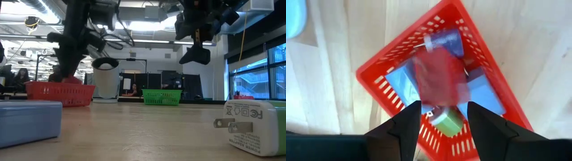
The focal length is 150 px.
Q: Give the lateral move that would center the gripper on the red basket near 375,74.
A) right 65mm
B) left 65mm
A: B)
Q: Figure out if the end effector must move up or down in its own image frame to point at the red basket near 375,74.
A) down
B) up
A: B)
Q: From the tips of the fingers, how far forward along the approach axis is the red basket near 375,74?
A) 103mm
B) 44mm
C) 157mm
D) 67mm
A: B)
